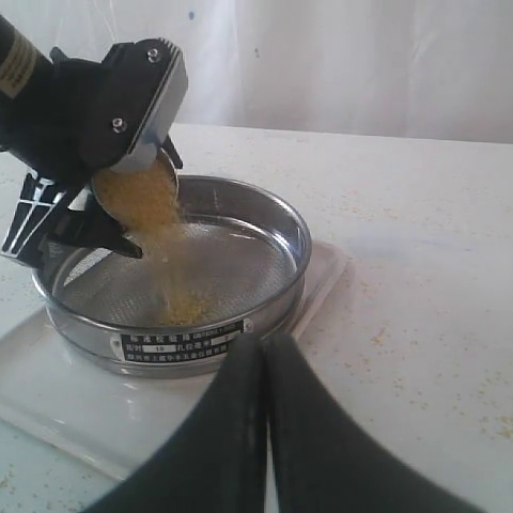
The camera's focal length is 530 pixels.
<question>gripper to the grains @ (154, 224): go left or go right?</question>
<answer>Left, that's it.</answer>
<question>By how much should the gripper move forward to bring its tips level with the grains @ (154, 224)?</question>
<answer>That'd be 238 millimeters.</answer>
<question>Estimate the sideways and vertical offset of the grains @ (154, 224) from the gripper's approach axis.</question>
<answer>Shift 67 millimeters left and 45 millimeters down.</answer>
